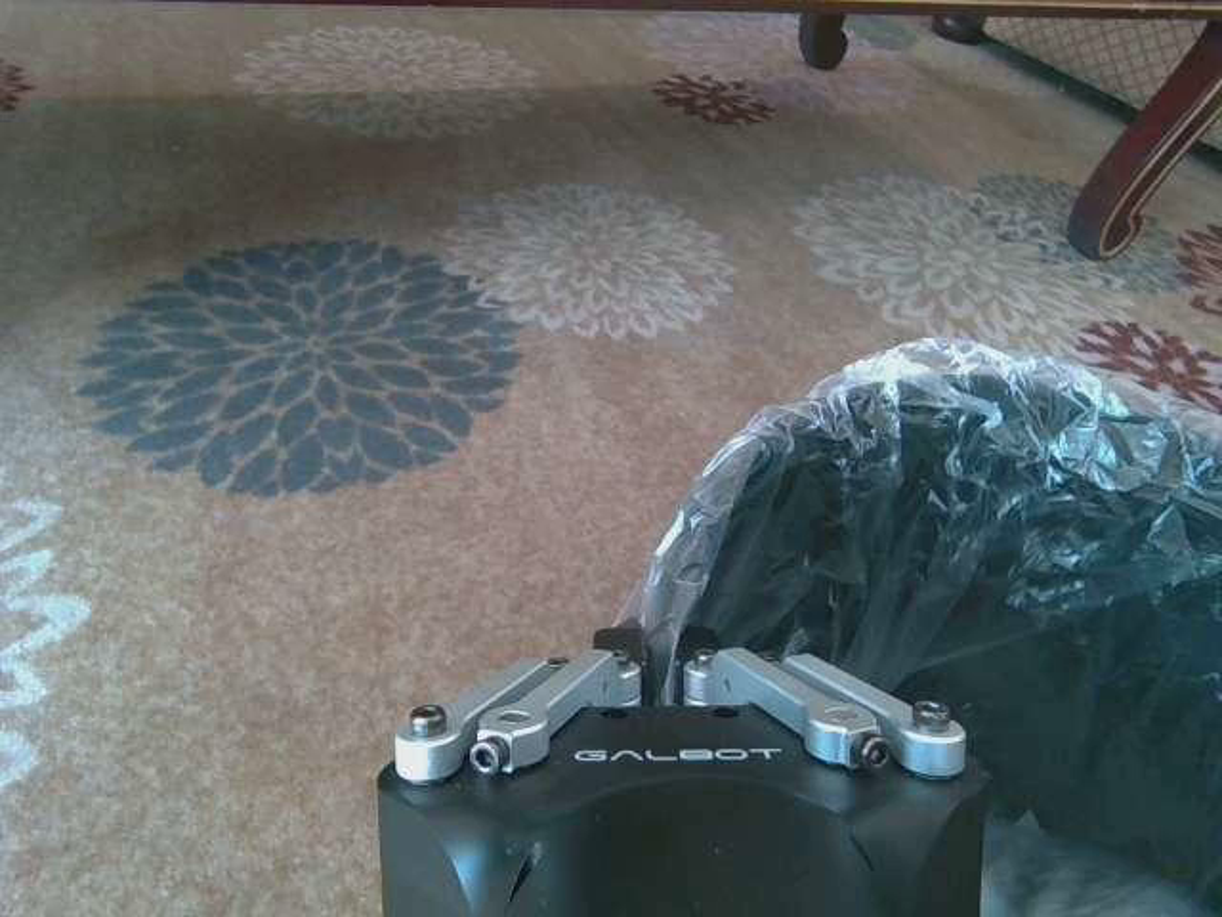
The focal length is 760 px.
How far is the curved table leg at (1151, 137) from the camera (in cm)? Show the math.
Actual size ≈ 7.7 cm
Opposite edges: (1132, 124), (1181, 158)
Apparent size = √((1181 − 1132)² + (158 − 124)²) = 60 px
Distance from the camera = focal length × actual size ÷ apparent size = 760 × 7.7 ÷ 60 = 97.5 cm
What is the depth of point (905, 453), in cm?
23.4
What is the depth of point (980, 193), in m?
1.149
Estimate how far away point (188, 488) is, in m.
0.572
